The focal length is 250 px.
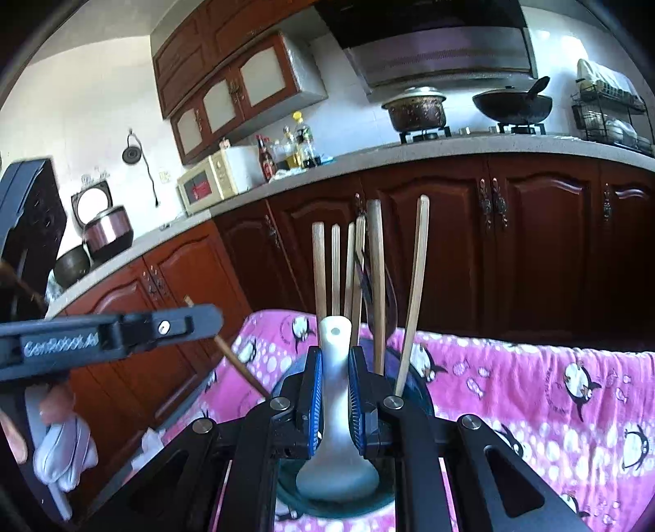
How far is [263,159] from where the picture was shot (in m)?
1.146

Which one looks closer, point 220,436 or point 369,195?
point 220,436

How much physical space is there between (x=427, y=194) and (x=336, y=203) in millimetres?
306

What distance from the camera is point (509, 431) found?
17.7cm

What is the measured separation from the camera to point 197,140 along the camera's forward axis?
1246mm

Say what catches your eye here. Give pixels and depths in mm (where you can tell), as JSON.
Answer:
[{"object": "chopsticks", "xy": [376, 266]}, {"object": "white spoon", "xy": [335, 409], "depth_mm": 112}]

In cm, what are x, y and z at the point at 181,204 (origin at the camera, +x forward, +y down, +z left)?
(144.0, -59.6, 101.5)

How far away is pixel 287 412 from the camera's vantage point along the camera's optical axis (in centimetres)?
7.5

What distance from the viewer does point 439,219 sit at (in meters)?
0.691

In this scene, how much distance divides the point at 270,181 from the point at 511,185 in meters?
0.827

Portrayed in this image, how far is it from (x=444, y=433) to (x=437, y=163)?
725 mm

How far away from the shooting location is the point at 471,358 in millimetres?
234

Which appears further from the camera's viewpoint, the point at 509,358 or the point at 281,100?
the point at 281,100

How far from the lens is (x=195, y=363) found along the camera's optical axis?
3.500 ft

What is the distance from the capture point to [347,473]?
0.102m

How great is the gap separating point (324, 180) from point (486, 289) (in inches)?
25.67

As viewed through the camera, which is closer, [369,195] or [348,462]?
[348,462]

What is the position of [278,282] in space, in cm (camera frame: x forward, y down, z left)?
(115.4, -3.9, 23.6)
